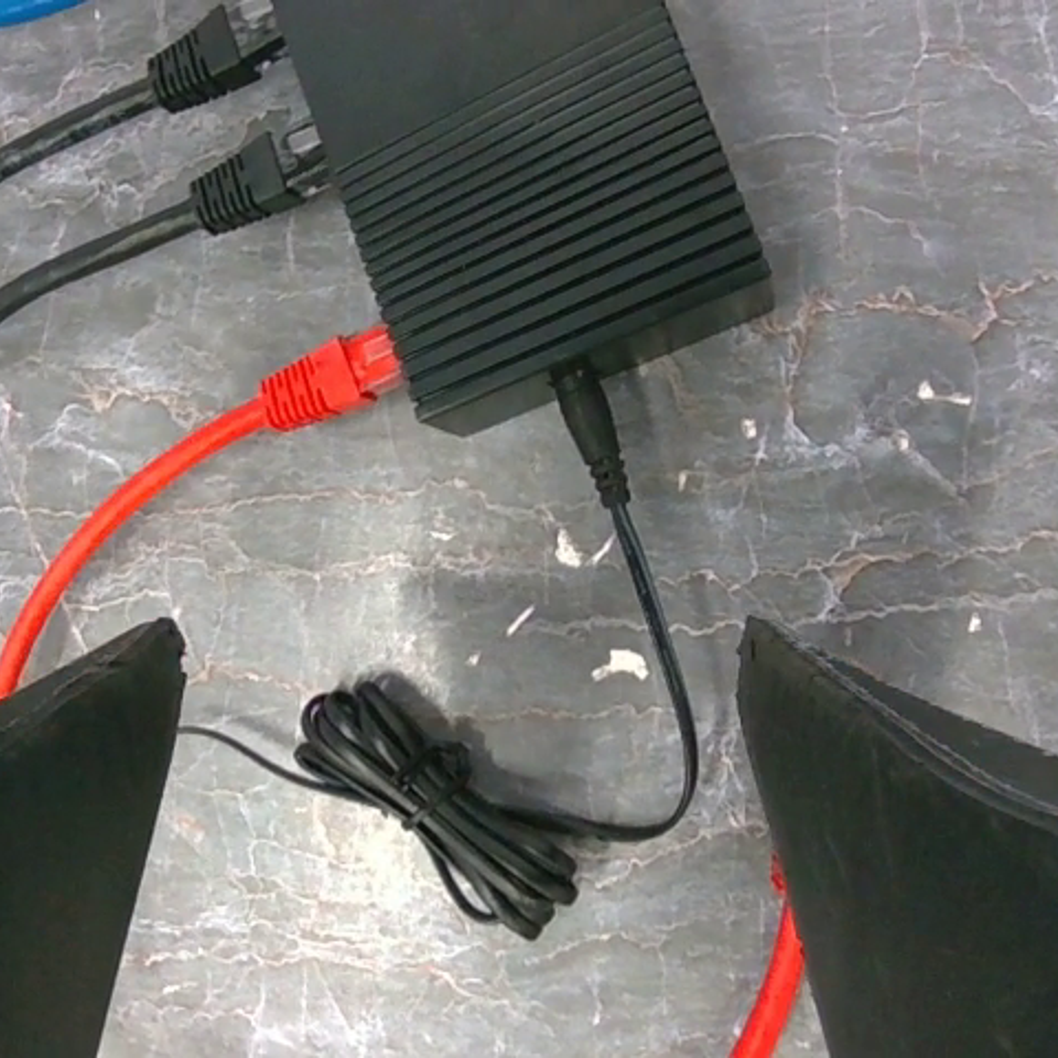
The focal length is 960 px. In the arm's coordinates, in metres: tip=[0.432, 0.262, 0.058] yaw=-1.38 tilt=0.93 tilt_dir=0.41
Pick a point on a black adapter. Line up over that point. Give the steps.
Black adapter: at (519, 133)
Where the gripper would land: (526, 618)
Gap right in the picture: about 0.006 m
Gap up in the picture: about 0.086 m
Picture right, in the arm's axes = (cos(yaw), sin(yaw)) = (cos(-1.38), sin(-1.38)) = (0.190, -0.982)
Picture up, in the arm's axes = (-sin(yaw), cos(yaw)) = (0.982, 0.190)
Move = gap right * picture right + gap up * picture up = 0.006 * (0.190, -0.982) + 0.086 * (0.982, 0.190) = (0.086, 0.010) m
Goal = tip + move = (0.432, 0.262) + (0.086, 0.010) = (0.518, 0.272) m
Distance to move = sqrt(0.086^2 + 0.010^2) = 0.087 m
Lined up before moving (within 0.02 m)? 0.087 >= 0.02, so no
